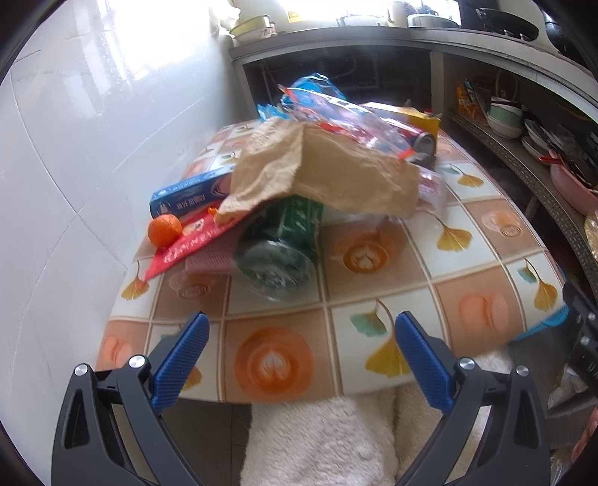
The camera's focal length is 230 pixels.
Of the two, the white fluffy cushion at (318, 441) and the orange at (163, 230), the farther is the orange.
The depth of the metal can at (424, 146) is 25.9 cm.
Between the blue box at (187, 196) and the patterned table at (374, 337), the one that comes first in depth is the patterned table.
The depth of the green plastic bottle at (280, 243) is 16.0 cm.
